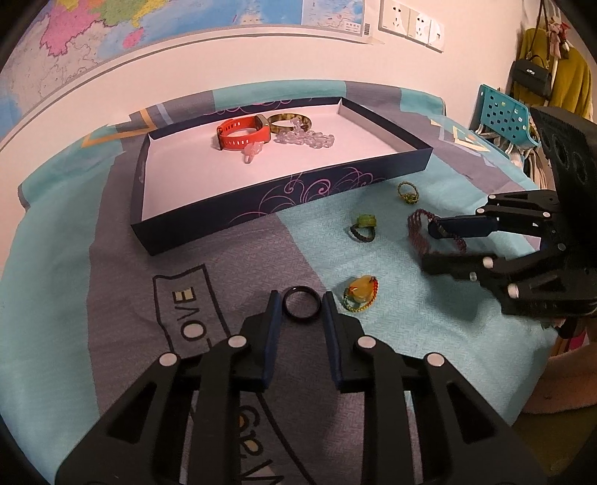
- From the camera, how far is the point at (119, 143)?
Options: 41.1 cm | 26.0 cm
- 26.0 cm
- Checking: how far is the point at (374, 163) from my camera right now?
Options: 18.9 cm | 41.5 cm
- 18.9 cm
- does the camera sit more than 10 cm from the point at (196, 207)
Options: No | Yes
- Yes
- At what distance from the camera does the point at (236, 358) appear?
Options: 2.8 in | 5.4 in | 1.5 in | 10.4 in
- 2.8 in
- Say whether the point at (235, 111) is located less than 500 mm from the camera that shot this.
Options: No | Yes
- Yes
